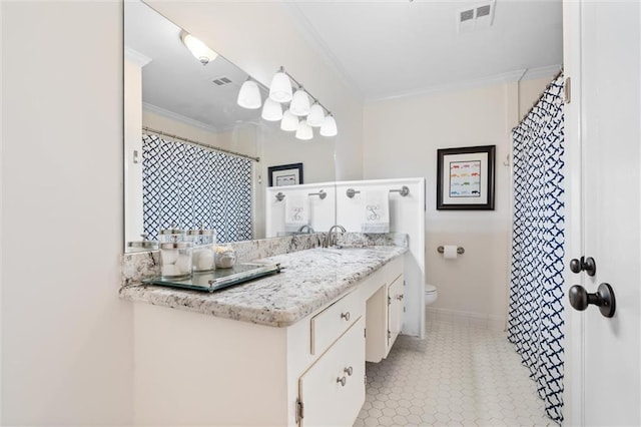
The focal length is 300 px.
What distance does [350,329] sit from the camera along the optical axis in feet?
3.74

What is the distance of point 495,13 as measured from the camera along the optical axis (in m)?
1.98

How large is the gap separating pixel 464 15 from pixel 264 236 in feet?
6.38

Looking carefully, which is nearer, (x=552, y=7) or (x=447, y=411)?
(x=447, y=411)

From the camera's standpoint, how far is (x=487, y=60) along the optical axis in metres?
2.54

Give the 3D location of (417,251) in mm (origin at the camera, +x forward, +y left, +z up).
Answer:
(2311, -740, -288)

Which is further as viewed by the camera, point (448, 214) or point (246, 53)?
point (448, 214)

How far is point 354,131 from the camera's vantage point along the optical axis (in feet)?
10.2

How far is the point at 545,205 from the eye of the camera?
1.74m

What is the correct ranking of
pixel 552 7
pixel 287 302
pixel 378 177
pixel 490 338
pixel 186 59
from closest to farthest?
pixel 287 302, pixel 186 59, pixel 552 7, pixel 490 338, pixel 378 177

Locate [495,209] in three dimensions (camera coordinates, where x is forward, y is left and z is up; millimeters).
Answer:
(2799, -1622, 33)

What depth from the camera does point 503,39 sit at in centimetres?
226

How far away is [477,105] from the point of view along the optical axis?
2889 millimetres

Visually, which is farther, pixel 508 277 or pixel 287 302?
pixel 508 277

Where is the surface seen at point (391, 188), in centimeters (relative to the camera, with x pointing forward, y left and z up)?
(234, -55, 19)

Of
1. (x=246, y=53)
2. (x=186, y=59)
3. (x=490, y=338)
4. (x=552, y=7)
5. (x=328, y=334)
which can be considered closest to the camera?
(x=328, y=334)

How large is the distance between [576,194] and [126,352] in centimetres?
157

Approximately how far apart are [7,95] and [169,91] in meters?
0.51

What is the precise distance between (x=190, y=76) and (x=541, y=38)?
8.14 ft

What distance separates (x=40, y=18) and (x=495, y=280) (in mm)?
3309

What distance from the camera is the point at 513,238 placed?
250cm

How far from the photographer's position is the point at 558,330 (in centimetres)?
153

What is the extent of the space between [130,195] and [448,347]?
2.42 metres
